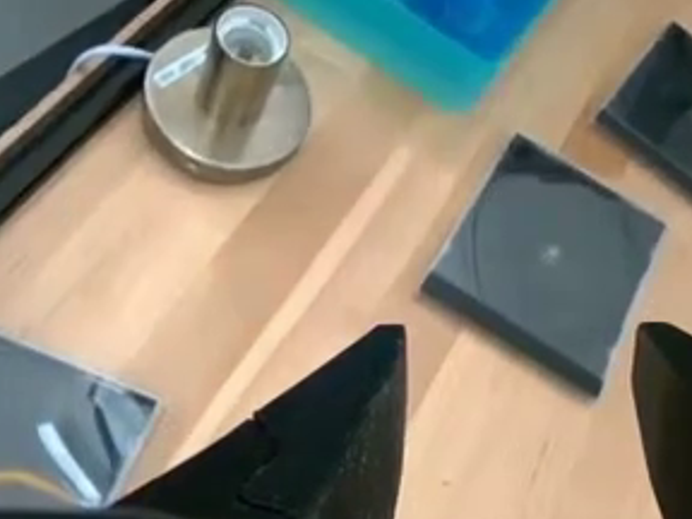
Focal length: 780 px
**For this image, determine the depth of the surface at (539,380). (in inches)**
18.0

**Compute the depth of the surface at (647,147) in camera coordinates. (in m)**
0.542

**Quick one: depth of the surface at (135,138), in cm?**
47.0

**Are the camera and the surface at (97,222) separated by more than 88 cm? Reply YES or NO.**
NO

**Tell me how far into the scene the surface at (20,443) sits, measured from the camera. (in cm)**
38.9

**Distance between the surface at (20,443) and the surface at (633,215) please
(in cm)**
39.1

